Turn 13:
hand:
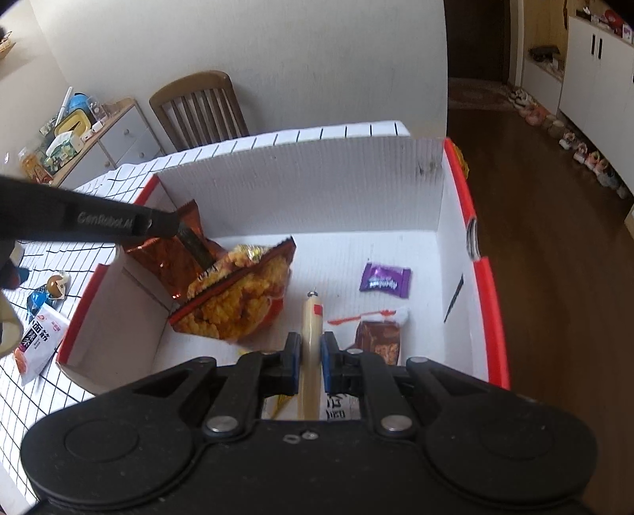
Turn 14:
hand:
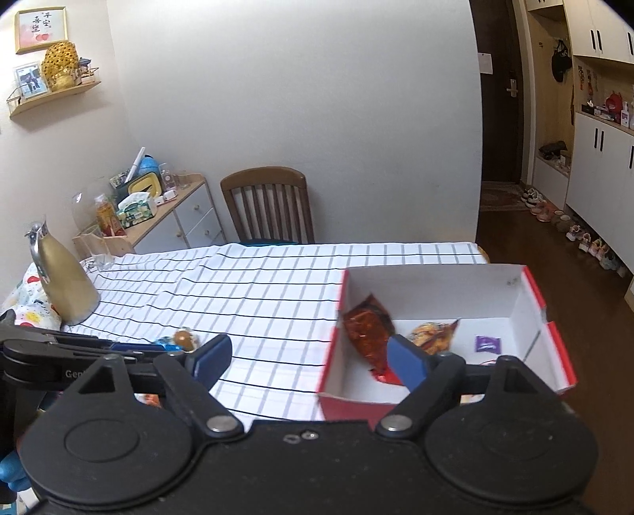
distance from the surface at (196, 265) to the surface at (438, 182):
40.4 inches
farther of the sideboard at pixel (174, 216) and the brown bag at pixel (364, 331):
The sideboard
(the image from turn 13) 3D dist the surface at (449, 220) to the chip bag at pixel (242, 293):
6.3 inches
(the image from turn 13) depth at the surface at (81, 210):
5.4 inches
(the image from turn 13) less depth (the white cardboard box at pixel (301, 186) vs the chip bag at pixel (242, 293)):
The chip bag
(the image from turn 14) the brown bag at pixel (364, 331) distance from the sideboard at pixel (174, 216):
38.8 inches
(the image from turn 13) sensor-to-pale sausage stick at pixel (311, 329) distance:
5.2 inches
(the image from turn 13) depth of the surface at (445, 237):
8.7 inches
